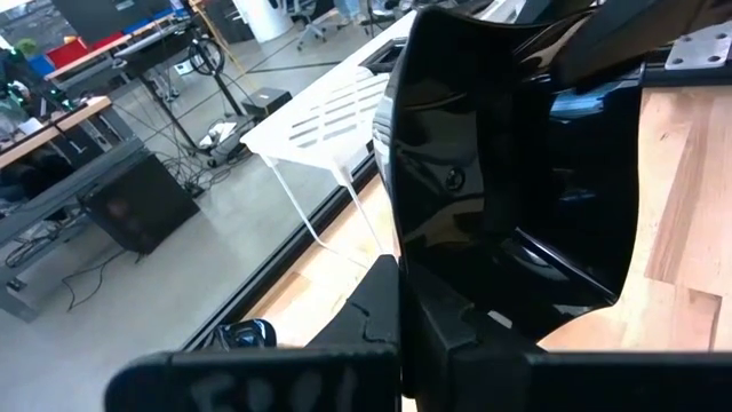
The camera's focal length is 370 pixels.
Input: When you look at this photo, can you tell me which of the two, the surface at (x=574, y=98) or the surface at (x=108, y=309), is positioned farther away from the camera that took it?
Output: the surface at (x=108, y=309)
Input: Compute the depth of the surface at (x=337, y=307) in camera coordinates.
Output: 0.36m
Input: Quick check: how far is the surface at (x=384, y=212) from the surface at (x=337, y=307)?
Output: 0.13m
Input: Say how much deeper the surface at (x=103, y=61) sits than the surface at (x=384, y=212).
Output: 2.82m
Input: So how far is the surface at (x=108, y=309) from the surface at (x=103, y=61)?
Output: 2.39m
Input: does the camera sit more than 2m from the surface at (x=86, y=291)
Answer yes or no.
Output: yes
